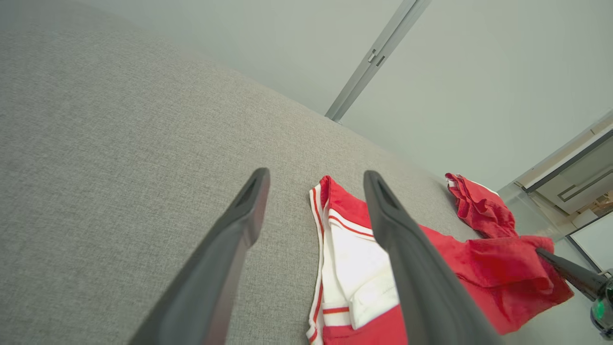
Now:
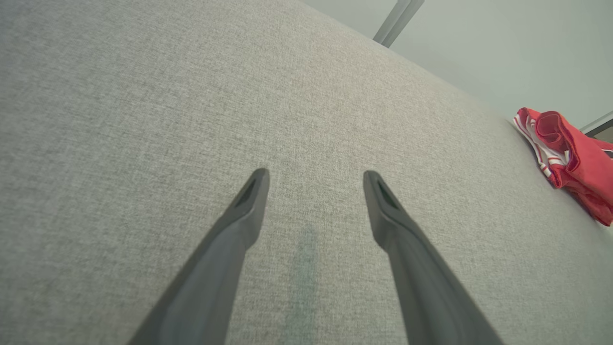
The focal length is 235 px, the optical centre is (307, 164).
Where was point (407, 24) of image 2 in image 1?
[355, 101]
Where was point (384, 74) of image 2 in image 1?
[322, 144]
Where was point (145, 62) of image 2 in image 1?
[148, 135]
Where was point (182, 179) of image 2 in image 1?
[167, 212]
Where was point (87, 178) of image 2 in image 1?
[107, 208]
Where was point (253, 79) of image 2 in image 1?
[221, 148]
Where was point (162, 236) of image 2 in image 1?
[151, 247]
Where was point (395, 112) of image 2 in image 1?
[326, 172]
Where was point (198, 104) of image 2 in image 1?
[182, 164]
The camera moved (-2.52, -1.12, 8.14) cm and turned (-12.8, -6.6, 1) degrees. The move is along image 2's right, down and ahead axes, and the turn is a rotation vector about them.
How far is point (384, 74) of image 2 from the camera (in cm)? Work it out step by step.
Same point in image 1: (322, 144)
Lens distortion: small
With the camera's turn undone = (322, 144) rotated by (12.8, 6.6, -1) degrees = (350, 88)
Disparity in x = 350 − 384 = -34 px
Pixels from centre = 350 − 307 = 43 px
Depth = (focal length × move right − pixels from centre × move ahead) ÷ disparity = (235 × (-2.52) − 43 × 8.14) ÷ (-34) = (-592.2 − 350.02) ÷ (-34) = -942.22 ÷ (-34) = 27.7 cm
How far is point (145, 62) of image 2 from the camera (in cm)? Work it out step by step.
Same point in image 1: (148, 135)
Lens distortion: small
With the camera's turn undone = (148, 135) rotated by (12.8, 6.6, -1) degrees = (177, 86)
Disparity in x = 177 − 145 = 32 px
Pixels from centre = 177 − 307 = -130 px
Depth = (focal length × move right − pixels from centre × move ahead) ÷ disparity = (235 × (-2.52) − (-130) × 8.14) ÷ 32 = (-592.2 − (-1058.2)) ÷ 32 = 466 ÷ 32 = 14.6 cm
